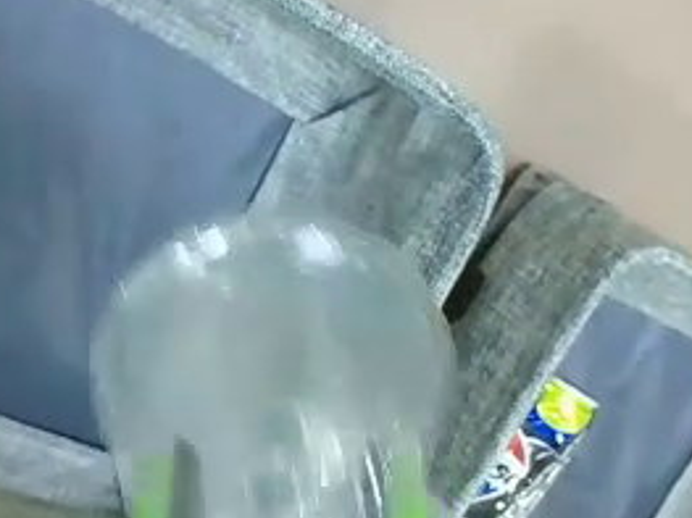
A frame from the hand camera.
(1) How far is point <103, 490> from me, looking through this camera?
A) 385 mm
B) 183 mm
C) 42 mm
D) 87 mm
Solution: A) 385 mm
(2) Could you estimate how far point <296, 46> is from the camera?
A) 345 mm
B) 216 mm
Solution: A) 345 mm
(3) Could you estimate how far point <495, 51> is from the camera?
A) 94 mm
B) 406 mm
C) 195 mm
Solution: B) 406 mm
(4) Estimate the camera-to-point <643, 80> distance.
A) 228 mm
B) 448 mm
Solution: B) 448 mm
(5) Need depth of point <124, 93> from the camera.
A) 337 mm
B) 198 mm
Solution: A) 337 mm
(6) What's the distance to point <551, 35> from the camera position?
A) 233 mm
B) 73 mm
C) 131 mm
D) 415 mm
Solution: D) 415 mm
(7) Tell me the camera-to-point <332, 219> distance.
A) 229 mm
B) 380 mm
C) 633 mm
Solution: B) 380 mm
